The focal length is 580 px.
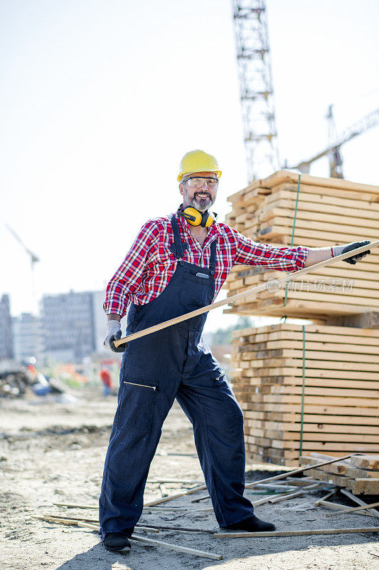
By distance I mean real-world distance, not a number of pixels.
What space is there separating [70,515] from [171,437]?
18.9 ft

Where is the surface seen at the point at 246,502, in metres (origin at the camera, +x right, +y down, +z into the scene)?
(0.36, 1.39, 3.73)

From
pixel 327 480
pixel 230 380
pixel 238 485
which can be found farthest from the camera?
pixel 230 380

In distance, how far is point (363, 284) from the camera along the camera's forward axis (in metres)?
5.68

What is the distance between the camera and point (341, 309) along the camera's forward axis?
18.2 ft

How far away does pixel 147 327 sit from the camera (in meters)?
3.64

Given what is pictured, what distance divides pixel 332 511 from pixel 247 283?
2.40m

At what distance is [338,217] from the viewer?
568 cm

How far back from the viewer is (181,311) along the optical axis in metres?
3.65

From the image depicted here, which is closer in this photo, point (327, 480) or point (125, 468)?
point (125, 468)

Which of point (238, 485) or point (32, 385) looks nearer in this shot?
point (238, 485)

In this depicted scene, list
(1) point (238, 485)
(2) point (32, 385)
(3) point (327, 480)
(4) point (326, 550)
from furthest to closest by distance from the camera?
1. (2) point (32, 385)
2. (3) point (327, 480)
3. (1) point (238, 485)
4. (4) point (326, 550)

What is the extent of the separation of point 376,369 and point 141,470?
2.96 meters

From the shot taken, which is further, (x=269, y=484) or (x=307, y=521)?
(x=269, y=484)

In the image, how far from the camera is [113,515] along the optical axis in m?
3.48

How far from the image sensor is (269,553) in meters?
3.20

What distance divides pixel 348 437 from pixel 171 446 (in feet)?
13.7

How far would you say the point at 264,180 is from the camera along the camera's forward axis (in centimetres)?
571

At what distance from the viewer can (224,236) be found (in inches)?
158

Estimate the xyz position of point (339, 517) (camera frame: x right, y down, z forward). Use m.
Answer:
(1.00, 1.55, 3.89)

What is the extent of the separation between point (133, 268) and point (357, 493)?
88.7 inches

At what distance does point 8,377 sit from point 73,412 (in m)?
8.89

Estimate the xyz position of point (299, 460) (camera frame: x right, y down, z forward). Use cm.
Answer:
(98, 156, 517)
